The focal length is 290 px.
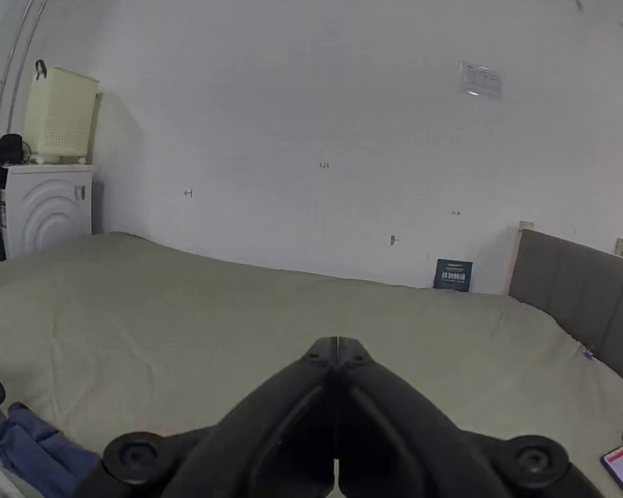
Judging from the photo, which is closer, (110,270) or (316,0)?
(110,270)

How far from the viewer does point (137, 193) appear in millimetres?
1347

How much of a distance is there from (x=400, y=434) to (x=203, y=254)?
140.3 centimetres

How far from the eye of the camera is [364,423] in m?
0.072

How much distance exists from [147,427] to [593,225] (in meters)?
1.923

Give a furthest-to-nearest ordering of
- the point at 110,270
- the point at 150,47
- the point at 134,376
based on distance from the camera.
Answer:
the point at 150,47 > the point at 110,270 > the point at 134,376

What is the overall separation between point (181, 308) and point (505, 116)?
148.2cm

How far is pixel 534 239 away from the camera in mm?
938

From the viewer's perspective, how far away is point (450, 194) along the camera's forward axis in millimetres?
1132

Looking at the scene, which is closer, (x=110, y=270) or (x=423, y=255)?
(x=110, y=270)

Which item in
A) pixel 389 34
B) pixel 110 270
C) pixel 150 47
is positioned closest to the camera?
pixel 110 270

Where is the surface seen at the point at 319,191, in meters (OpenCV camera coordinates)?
(0.034, -0.246, 1.211)

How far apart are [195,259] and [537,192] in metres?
1.619

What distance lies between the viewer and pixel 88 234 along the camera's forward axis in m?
1.285

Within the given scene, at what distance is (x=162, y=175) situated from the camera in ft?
4.274

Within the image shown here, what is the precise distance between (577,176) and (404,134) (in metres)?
0.975

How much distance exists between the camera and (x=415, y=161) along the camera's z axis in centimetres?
112.5

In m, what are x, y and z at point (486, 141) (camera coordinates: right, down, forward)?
(0.779, -0.468, 1.053)

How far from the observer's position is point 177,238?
4.443ft

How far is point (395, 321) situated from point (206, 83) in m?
1.313

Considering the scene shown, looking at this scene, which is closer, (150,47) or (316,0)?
(316,0)

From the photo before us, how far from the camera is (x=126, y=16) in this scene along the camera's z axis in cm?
113.4

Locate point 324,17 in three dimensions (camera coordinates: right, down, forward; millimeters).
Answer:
(32, -1058, 1033)
